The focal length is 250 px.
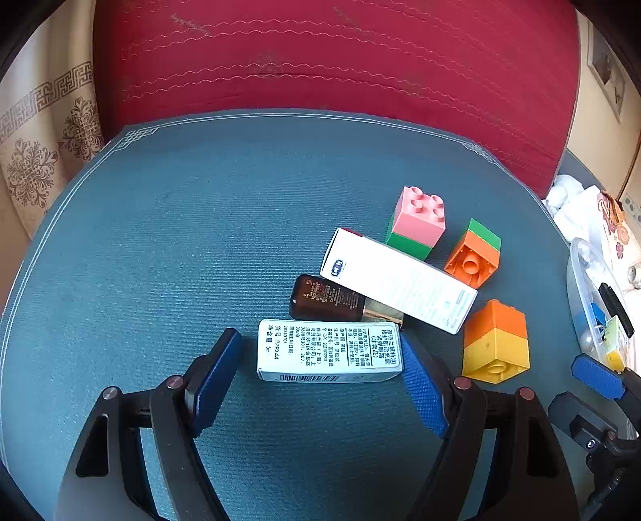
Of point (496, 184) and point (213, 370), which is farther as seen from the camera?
point (496, 184)

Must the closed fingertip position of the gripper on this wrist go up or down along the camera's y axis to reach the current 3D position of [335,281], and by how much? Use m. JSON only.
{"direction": "up", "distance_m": 0.028}

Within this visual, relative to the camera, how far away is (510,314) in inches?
4.43

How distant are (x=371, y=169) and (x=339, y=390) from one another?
225 mm

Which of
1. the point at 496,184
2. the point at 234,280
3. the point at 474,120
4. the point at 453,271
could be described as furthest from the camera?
the point at 474,120

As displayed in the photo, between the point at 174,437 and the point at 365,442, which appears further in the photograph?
the point at 365,442

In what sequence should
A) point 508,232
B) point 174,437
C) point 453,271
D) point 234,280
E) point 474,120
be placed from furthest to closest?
1. point 474,120
2. point 508,232
3. point 453,271
4. point 234,280
5. point 174,437

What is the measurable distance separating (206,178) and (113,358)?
177 mm

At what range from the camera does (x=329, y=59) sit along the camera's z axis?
357 mm

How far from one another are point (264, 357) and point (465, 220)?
22.9cm

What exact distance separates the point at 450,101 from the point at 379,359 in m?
0.646

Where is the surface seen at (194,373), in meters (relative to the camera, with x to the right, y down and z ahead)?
(-0.045, 0.039, 0.077)

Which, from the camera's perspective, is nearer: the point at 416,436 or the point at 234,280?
the point at 416,436

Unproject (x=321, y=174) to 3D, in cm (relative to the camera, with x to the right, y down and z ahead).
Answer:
(0.5, -9.1, 23.0)

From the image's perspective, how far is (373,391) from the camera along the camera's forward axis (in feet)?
0.367

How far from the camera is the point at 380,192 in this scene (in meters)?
0.222

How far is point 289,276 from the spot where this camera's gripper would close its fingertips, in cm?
3.9

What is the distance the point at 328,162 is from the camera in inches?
9.78

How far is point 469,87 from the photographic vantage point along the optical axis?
0.413 meters

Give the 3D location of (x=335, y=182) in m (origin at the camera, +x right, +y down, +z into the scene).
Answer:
(0.018, -0.080, 0.222)

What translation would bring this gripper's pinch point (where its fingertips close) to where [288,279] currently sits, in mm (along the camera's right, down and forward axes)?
(-17, -28, 18)

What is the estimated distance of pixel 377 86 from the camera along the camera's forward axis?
409 mm

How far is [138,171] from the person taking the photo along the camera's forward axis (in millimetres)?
214

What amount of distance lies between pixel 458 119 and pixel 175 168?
0.647 meters

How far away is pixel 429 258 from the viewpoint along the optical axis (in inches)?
6.87

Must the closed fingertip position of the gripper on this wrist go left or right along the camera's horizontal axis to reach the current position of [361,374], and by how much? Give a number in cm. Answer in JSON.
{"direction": "right", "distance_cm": 2.0}
